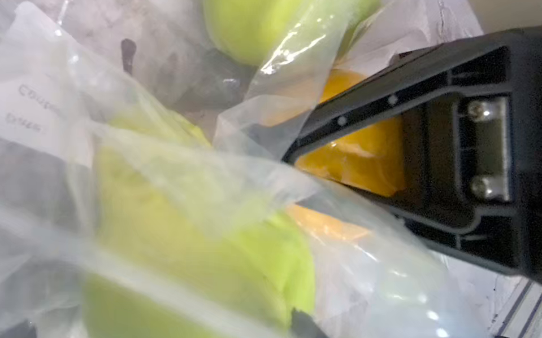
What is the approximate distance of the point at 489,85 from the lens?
0.127m

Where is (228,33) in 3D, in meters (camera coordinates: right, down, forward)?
(-0.018, -0.054, 0.158)

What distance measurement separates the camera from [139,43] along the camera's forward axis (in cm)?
15.1

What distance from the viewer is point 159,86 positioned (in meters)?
0.158

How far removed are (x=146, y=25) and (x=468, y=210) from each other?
0.129 m

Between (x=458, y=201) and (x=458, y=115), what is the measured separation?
0.96 inches

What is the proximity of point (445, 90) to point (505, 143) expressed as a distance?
0.065 ft

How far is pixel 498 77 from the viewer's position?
127 millimetres

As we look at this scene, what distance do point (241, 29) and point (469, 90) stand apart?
0.253ft

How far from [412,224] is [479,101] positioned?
4.2 centimetres

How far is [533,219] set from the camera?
0.132 meters

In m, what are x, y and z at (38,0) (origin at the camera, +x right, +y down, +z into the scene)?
(-0.085, -0.058, 0.118)

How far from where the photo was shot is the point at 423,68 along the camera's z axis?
133 mm

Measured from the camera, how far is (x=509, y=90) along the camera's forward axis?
0.125m

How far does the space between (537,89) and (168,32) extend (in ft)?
0.414

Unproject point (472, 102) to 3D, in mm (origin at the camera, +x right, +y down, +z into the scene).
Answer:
(55, -19, 131)

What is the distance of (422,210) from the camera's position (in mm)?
145

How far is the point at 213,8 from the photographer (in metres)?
0.156
